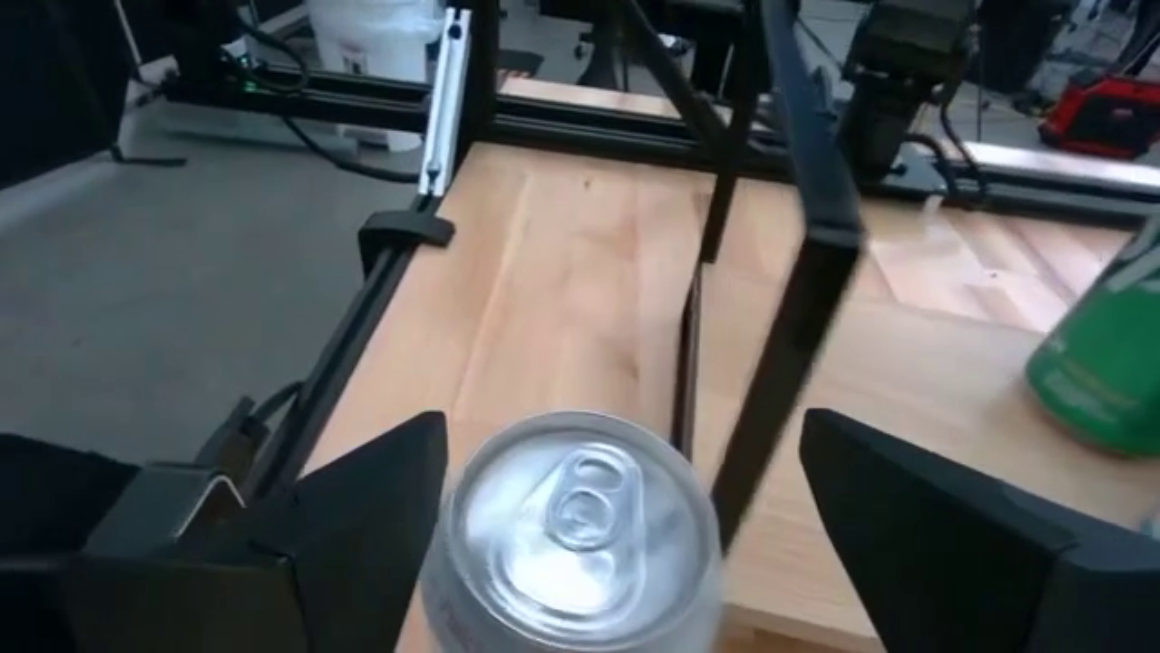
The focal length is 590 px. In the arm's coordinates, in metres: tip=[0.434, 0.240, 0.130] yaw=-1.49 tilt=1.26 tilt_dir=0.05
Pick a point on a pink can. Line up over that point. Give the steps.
Pink can: pixel (571, 545)
Where the gripper would land: (617, 496)
Gap right in the picture ≈ -0.010 m
Gap up in the picture ≈ -0.012 m
Picture right, in the arm's axes = (cos(yaw), sin(yaw)) = (cos(-1.49), sin(-1.49)) = (0.081, -0.997)
Picture up, in the arm's axes = (-sin(yaw), cos(yaw)) = (0.997, 0.081)
Move = gap right · picture right + gap up · picture up = -0.010 · (0.081, -0.997) + (-0.012) · (0.997, 0.081) = (-0.013, 0.009) m
New position = tip + move = (0.434, 0.240) + (-0.013, 0.009) = (0.421, 0.249) m
Distance to move = √((-0.013)² + 0.009²) = 0.016 m
Lined up before the move (within 0.02 m)? 0.016 < 0.02, so yes
